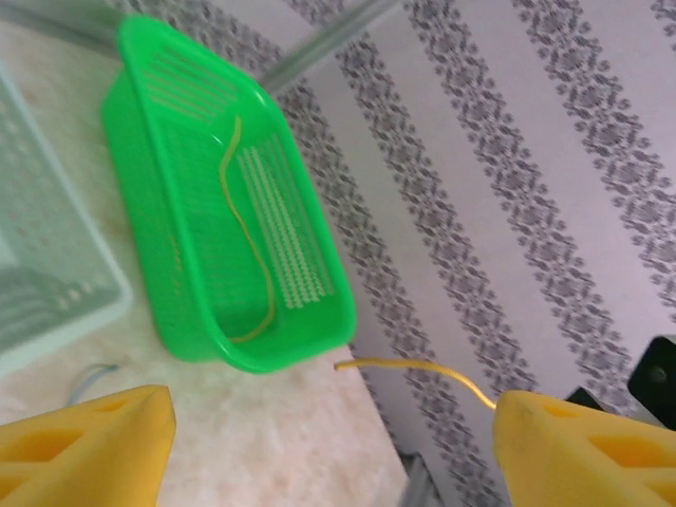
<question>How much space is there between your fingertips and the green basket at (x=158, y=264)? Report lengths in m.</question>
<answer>0.320 m</answer>
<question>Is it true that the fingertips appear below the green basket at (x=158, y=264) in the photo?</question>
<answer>yes</answer>
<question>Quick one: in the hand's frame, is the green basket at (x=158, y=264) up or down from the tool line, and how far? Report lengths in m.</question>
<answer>0.098 m down</answer>
